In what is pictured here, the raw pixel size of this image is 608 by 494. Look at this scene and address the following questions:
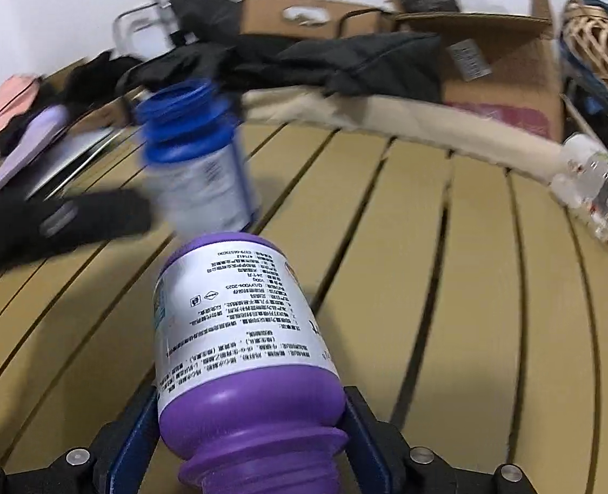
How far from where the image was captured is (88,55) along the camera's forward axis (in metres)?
0.972

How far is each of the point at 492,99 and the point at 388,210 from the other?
303 millimetres

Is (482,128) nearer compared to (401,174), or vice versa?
(401,174)

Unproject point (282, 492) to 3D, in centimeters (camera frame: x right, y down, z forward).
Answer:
(-0.3, 5.9, 6.5)

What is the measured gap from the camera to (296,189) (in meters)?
0.255

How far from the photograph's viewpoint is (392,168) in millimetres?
271

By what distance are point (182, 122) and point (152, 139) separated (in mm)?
19

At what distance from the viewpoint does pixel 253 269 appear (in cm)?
11.2

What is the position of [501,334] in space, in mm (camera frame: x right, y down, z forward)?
(108, 41, 152)

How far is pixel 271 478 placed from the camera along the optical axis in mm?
67

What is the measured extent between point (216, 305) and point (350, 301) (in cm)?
9.4

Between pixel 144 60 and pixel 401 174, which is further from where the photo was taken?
pixel 144 60

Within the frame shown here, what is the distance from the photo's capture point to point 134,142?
1.275 ft

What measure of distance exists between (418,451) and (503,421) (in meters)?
0.081

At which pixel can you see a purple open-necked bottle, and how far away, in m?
[244,364], 0.082 m

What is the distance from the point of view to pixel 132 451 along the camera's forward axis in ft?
0.217

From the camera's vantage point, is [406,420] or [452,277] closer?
[406,420]

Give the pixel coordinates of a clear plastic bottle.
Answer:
(600, 201)

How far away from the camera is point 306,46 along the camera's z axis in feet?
1.143
